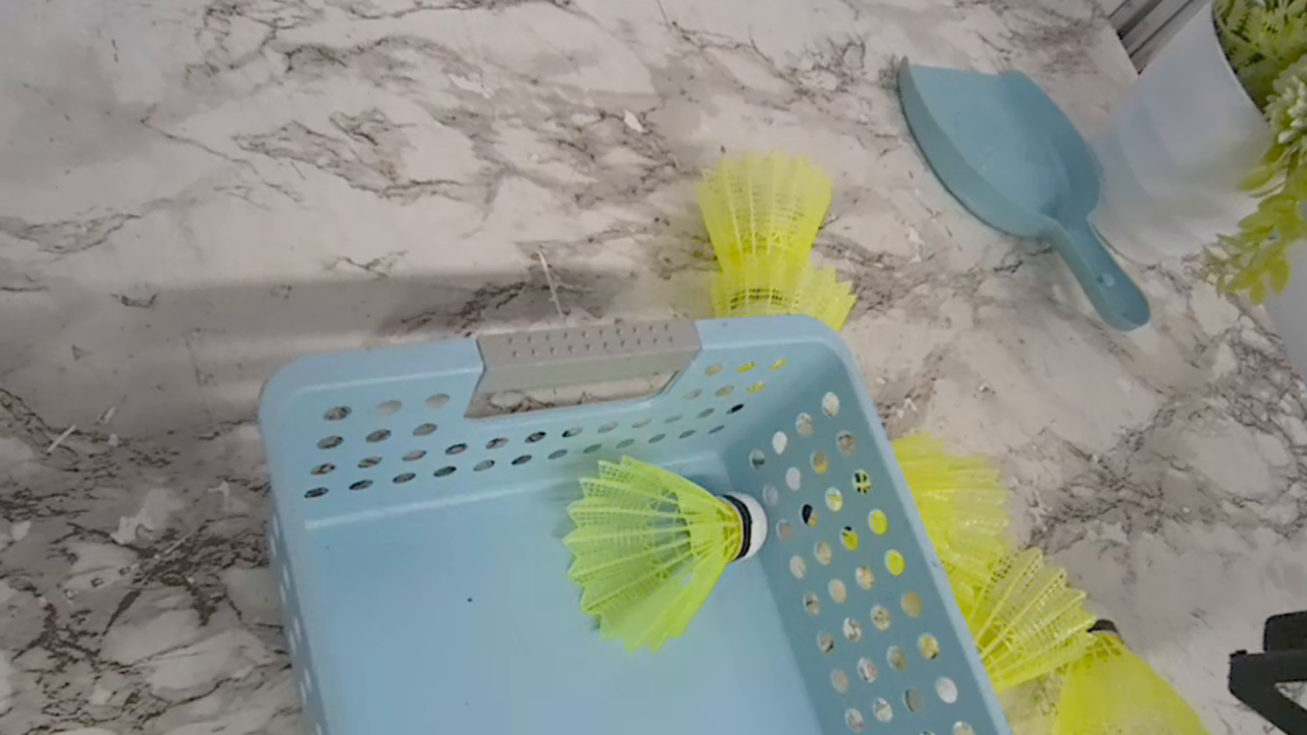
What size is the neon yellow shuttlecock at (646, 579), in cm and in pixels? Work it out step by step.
Real size ~ 6.1 cm
Opposite edges: (625, 642), (682, 476)
Size in pixels = sqrt((682 - 625)**2 + (642 - 476)**2) = 176 px
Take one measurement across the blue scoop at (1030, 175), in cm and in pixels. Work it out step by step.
Real size ~ 17.1 cm
Opposite edges: (922, 67), (1124, 269)
Size in pixels = sqrt((1124 - 922)**2 + (269 - 67)**2) = 286 px
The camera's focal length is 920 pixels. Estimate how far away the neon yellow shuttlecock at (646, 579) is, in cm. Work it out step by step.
Distance from the camera = focal length * real size / size in pixels = 920 * 6.1 / 176 = 31.9 cm
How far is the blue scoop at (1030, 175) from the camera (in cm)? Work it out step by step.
Distance from the camera = focal length * real size / size in pixels = 920 * 17.1 / 286 = 55.0 cm
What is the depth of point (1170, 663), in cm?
48.2
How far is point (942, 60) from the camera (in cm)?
60.7
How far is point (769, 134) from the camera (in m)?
0.501
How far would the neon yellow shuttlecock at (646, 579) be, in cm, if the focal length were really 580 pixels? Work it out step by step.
Distance from the camera = focal length * real size / size in pixels = 580 * 6.1 / 176 = 20.1 cm
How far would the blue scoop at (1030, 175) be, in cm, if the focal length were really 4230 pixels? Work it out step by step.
Distance from the camera = focal length * real size / size in pixels = 4230 * 17.1 / 286 = 252.9 cm
